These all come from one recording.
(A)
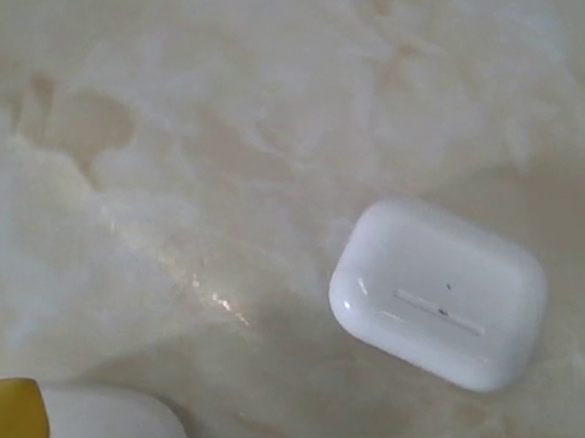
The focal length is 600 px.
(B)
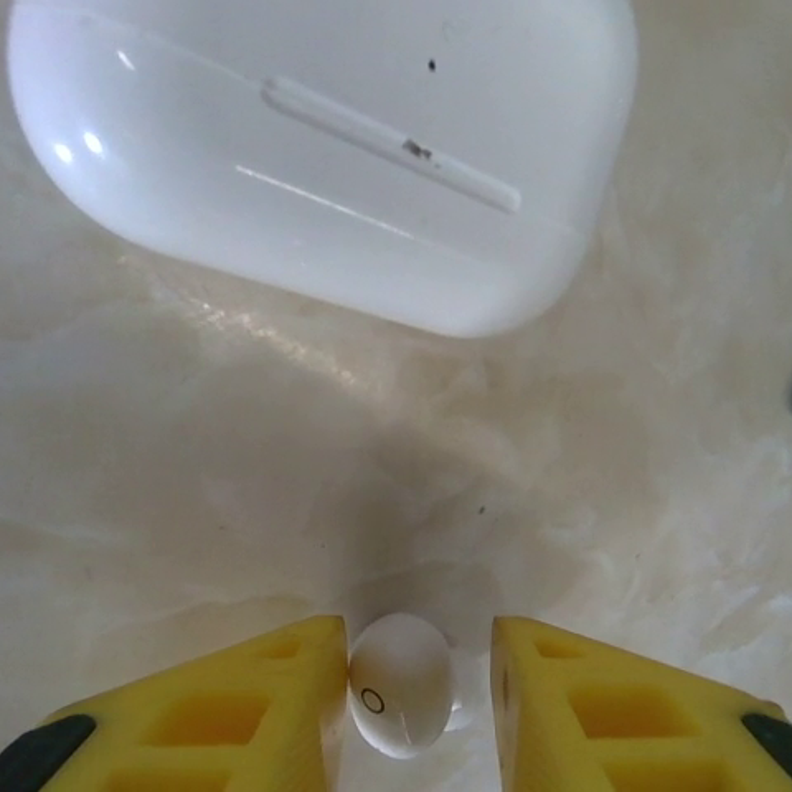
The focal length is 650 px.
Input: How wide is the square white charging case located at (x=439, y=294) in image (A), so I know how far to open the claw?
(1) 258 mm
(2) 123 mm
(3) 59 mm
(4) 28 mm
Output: 3
